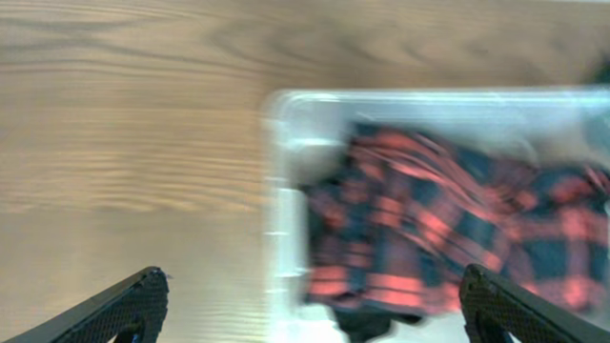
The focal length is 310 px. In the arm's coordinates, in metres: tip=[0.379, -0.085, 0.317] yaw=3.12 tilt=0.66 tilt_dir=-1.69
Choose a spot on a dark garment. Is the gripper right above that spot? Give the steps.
Dark garment: at (429, 208)
Going straight down, the gripper lands at: (287, 244)
Gap right in the image ~ 0.145 m
Gap up in the image ~ 0.042 m
Image right, in the arm's axes = (cos(yaw), sin(yaw)) = (cos(3.12), sin(3.12)) = (-1.000, 0.022)
Image up, in the arm's axes = (-sin(yaw), cos(yaw)) = (-0.022, -1.000)
Move = gap right * image right + gap up * image up = 0.145 * (-1.000, 0.022) + 0.042 * (-0.022, -1.000) = (-0.146, -0.039) m
Target = tip + move = (0.379, -0.085) + (-0.146, -0.039) = (0.233, -0.124) m
Length of the move = sqrt((-0.146)**2 + (-0.039)**2) = 0.151 m
Lined up (within 0.02 m)? 0.151 >= 0.02, so no
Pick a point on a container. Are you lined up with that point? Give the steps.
Container: at (532, 124)
Going straight down, the gripper lands at: (287, 244)
Gap right in the image ~ 0.317 m
Gap up in the image ~ 0.158 m
Image right, in the arm's axes = (cos(yaw), sin(yaw)) = (cos(3.12), sin(3.12)) = (-1.000, 0.022)
Image up, in the arm's axes = (-sin(yaw), cos(yaw)) = (-0.022, -1.000)
Move = gap right * image right + gap up * image up = 0.317 * (-1.000, 0.022) + 0.158 * (-0.022, -1.000) = (-0.320, -0.151) m
Target = tip + move = (0.379, -0.085) + (-0.320, -0.151) = (0.059, -0.236) m
Length of the move = sqrt((-0.320)**2 + (-0.151)**2) = 0.354 m
Lined up (within 0.02 m)? 0.354 >= 0.02, so no
